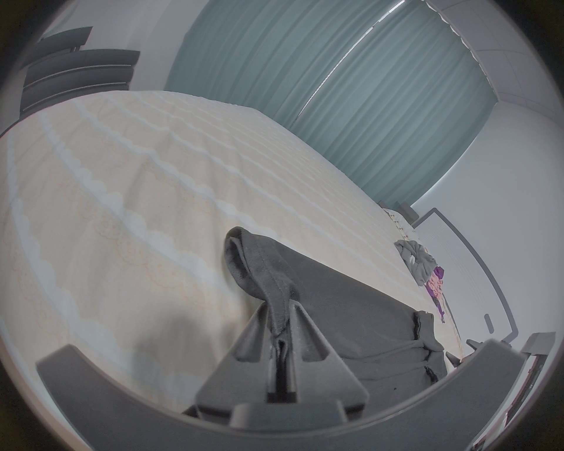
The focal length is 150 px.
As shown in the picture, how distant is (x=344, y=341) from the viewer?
125mm

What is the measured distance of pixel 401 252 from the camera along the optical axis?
57.5 centimetres

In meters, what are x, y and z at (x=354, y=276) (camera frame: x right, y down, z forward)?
(0.119, 0.082, 0.226)

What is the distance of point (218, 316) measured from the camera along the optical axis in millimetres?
90

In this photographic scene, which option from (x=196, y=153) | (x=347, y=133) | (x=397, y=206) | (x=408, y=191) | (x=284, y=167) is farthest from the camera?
(x=397, y=206)

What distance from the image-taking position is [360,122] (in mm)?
1176

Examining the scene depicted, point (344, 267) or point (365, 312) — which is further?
point (344, 267)

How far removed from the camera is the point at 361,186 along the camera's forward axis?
1564 millimetres

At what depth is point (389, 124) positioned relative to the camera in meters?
1.12

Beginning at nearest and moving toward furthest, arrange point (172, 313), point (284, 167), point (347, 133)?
point (172, 313), point (284, 167), point (347, 133)

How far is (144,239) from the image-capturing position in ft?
0.29

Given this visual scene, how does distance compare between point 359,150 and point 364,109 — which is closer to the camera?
point 364,109

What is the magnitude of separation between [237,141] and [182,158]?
179mm

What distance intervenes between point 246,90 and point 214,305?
1713mm

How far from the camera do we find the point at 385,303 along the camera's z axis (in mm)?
213

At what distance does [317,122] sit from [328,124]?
10.5 centimetres

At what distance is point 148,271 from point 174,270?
18 millimetres

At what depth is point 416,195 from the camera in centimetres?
149.8

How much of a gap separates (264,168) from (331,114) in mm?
1375

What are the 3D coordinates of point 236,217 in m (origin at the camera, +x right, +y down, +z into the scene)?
(-0.048, -0.009, 0.161)

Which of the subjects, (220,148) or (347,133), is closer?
(220,148)

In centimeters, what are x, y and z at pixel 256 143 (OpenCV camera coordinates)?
(-6.6, -21.8, 37.0)

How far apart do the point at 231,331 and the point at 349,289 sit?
0.520ft
